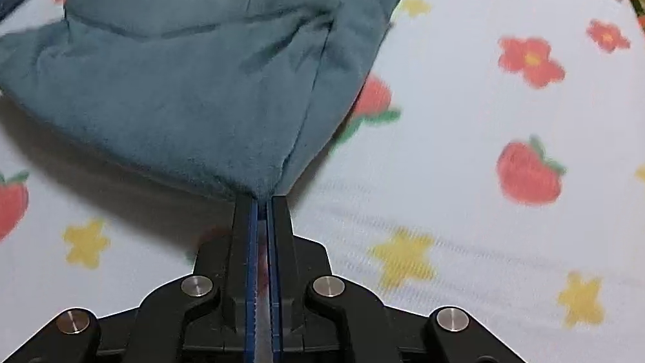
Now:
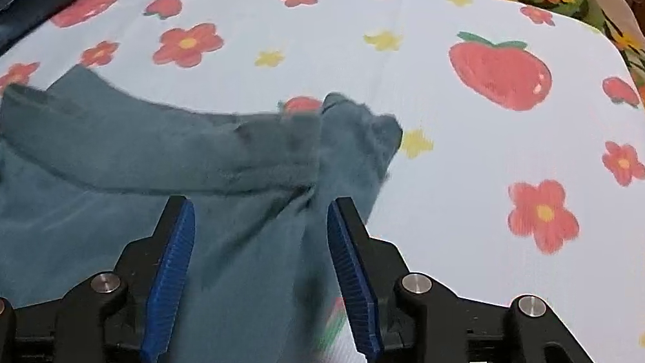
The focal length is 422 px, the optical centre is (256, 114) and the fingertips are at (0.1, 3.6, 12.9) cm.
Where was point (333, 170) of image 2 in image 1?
[347, 5]
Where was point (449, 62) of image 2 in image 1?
out of view
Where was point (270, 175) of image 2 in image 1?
out of view
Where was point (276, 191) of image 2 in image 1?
[303, 11]
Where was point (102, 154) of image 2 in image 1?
[157, 15]
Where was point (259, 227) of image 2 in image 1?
[291, 35]
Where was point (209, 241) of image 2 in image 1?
[253, 47]
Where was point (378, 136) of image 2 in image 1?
out of view
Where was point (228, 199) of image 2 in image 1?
[267, 20]
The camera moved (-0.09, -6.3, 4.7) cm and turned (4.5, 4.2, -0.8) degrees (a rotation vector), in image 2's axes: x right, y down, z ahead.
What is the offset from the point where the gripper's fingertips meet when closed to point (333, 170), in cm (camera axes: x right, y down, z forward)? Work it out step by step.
Match in image 1: (347, 5)
Lens distortion: small
Without the rotation = (347, 5) rotated by (-4.5, -4.2, 0.8) degrees = (315, 42)
Shift in y = 42 - 170 = -128 px
Pixels from centre = 42 - 114 = -72 px
Depth = (focal length * move down - pixels from centre * move ahead) / shift = (422 * (-6.3) - (-72) * 4.7) / (-128) = (-2658.6 - (-338.4)) / (-128) = -2320.2 / (-128) = 18.1 cm
Right of the camera = (x - centre x) * depth / focal length = (333 - 256) * 18.1 / 422 = 3.3 cm
Down from the camera = (y - centre y) * depth / focal length = (170 - 114) * 18.1 / 422 = 2.4 cm
Offset = (right, down, depth) - fingertips = (3.3, 2.4, 18.1) - (0.1, 3.6, 12.9) = (3.2, -1.2, 5.2) cm
Between the fingers? no
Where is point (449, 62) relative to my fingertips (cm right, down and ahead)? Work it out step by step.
Match in image 1: out of view, so can't triangulate
Depth ~ 27.1 cm
Right of the camera ~ 13.5 cm
Down from the camera ~ -3.6 cm
Offset = (right, down, depth) - fingertips = (13.5, -3.6, 27.1) - (0.1, 3.6, 12.9) = (13.4, -7.2, 14.2) cm
Between the fingers? no
